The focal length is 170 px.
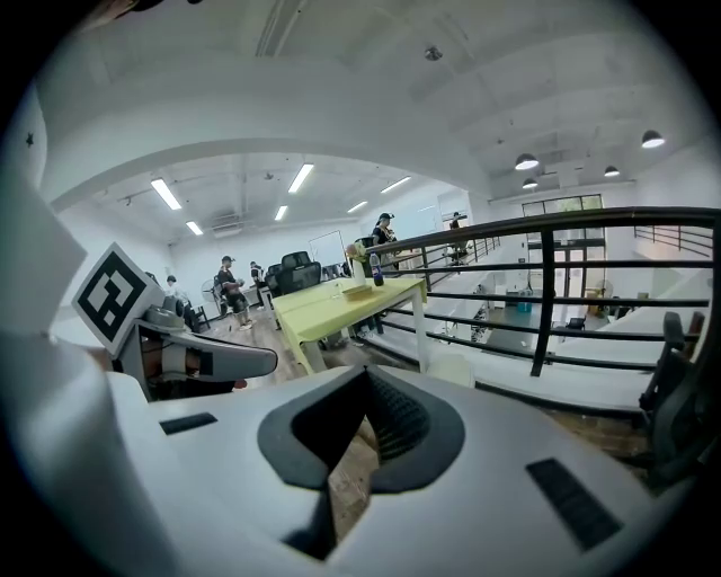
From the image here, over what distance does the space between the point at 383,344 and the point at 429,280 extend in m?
1.532

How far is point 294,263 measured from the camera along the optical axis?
170.7 cm

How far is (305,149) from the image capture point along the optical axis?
4.699 feet

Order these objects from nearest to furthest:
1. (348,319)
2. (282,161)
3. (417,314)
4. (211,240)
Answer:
(348,319)
(417,314)
(282,161)
(211,240)

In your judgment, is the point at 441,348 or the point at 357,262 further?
the point at 441,348

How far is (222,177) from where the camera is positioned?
293.1cm

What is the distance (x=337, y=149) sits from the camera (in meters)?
1.575

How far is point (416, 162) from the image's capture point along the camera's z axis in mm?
2291

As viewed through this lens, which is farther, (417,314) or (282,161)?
(282,161)

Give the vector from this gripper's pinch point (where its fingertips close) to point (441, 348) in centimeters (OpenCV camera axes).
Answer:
(64.6, 49.1, 121.2)

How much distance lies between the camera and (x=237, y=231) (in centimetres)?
499.8

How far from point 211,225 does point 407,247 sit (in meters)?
6.667

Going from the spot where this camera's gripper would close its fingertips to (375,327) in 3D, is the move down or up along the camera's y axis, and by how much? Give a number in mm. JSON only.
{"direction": "down", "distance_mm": 444}

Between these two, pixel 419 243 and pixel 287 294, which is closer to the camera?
pixel 419 243

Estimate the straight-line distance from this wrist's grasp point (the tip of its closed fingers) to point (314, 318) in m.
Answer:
0.680

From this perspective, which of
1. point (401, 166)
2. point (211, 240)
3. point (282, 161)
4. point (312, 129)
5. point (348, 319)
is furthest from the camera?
point (211, 240)

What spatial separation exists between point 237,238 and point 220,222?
0.826 meters

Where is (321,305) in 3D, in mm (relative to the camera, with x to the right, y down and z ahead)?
(-244, 119, 924)

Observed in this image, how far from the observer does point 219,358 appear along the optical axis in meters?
0.102

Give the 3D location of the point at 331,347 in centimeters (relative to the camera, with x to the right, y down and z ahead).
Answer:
(-39.9, 75.1, 192.7)

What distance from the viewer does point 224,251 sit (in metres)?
4.842

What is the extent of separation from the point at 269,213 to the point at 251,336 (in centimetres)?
454.3

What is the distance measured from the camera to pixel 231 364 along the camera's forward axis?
0.361ft

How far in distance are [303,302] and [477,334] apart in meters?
4.422

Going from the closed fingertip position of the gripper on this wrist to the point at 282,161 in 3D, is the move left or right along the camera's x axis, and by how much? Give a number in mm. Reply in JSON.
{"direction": "left", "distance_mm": 2011}

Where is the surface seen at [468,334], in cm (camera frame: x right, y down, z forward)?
(233.8, 113.2, 345.1)

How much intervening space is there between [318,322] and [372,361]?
3.456 feet
